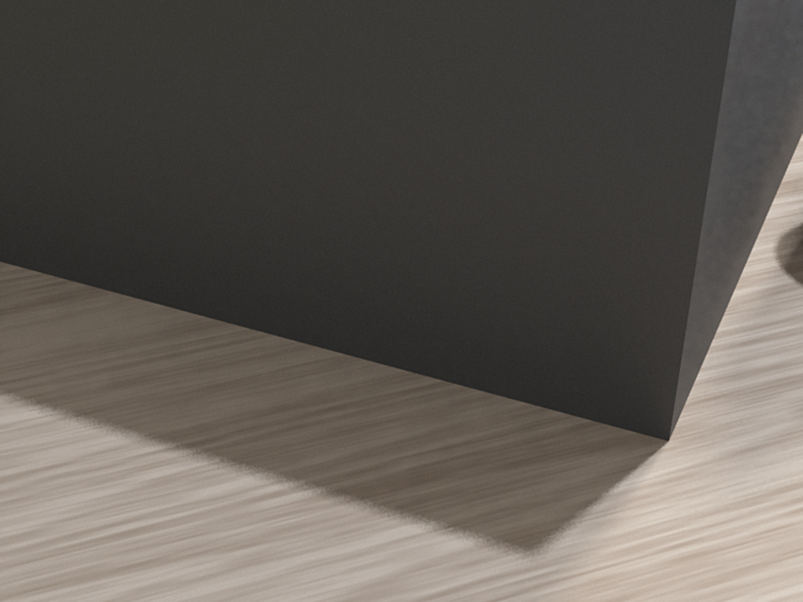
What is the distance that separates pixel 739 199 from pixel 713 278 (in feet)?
0.13

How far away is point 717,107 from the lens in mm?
503

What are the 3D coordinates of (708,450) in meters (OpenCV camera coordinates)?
(0.117, 0.057, 0.580)

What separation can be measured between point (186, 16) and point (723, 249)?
22.6 centimetres

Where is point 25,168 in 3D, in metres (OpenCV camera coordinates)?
(-0.158, -0.056, 0.642)

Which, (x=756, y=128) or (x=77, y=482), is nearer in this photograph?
(x=77, y=482)

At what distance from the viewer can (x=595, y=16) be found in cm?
50.4

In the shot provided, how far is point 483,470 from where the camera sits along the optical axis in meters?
0.57

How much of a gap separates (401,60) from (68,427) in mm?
190

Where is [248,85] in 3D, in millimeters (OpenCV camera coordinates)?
(-58, -81, 574)

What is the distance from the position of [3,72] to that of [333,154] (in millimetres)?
147

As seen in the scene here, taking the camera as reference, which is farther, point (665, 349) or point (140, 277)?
point (140, 277)

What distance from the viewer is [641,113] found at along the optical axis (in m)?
0.52

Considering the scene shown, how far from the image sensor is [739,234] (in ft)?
2.10

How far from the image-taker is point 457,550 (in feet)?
1.75

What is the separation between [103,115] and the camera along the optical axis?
2.001 feet

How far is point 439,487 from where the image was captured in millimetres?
559

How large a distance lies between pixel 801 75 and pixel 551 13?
9.97 inches

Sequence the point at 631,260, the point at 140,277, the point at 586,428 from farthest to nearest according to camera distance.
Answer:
the point at 140,277
the point at 586,428
the point at 631,260

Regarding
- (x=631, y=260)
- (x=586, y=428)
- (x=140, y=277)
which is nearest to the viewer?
(x=631, y=260)

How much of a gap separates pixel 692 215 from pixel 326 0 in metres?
0.15

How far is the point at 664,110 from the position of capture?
1.678 ft

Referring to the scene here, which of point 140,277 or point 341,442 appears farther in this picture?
point 140,277
